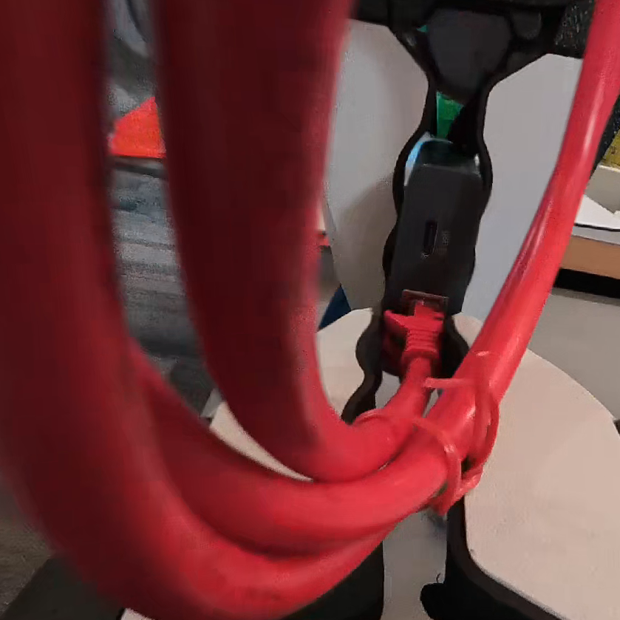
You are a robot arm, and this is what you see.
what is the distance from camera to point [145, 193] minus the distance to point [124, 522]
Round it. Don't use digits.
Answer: Two hundred seventy-six centimetres.
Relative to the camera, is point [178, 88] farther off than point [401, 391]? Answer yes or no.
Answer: No.
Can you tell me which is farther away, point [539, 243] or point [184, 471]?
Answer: Point [539, 243].
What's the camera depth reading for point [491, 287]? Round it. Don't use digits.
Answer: Seventeen centimetres.
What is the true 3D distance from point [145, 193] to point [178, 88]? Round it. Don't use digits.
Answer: Two hundred eighty-eight centimetres.
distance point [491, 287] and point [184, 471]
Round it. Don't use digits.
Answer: Fourteen centimetres.
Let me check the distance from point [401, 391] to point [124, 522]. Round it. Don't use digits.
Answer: Six centimetres.
